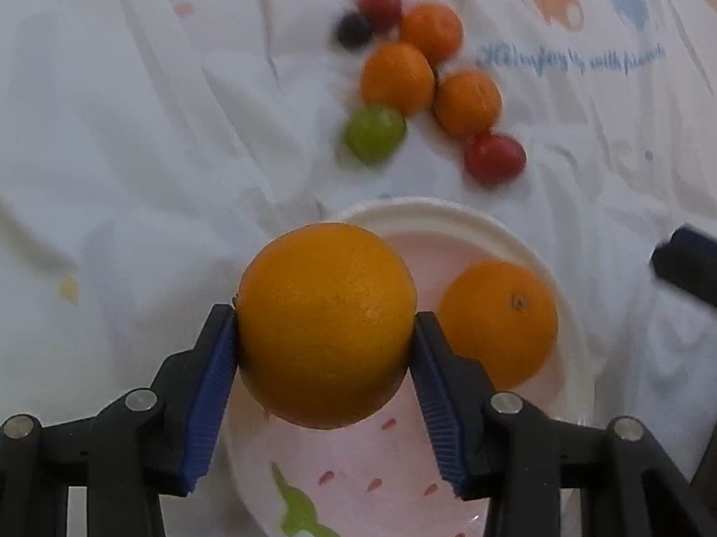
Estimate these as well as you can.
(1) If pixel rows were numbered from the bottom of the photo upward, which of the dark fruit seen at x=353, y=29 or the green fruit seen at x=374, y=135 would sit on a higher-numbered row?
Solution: the dark fruit
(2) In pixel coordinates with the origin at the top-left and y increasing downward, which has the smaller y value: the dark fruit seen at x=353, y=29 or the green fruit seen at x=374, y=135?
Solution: the dark fruit
